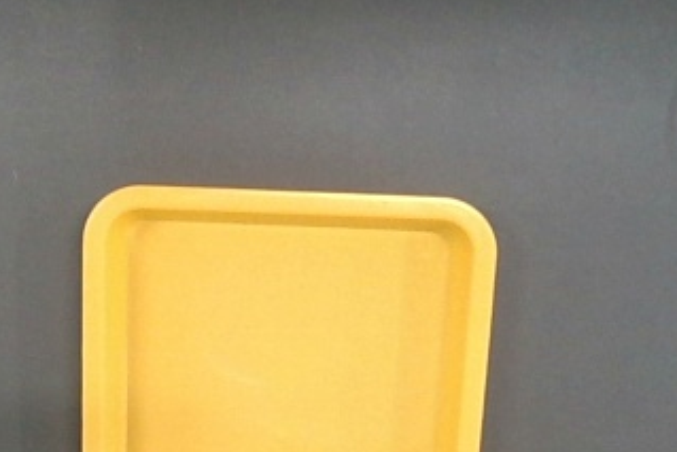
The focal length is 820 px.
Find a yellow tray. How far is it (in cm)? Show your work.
Location: (287, 342)
Edges: (84, 422), (478, 438)
Span in pixels = sqrt((478 - 84)**2 + (438 - 422)**2) = 394 px
Real span ~ 26.3 cm
Distance from the camera = focal length * real span / span in pixels = 820 * 26.3 / 394 = 54.7 cm
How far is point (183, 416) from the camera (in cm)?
57.2
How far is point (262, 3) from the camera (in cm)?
52.8
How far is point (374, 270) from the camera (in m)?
0.552
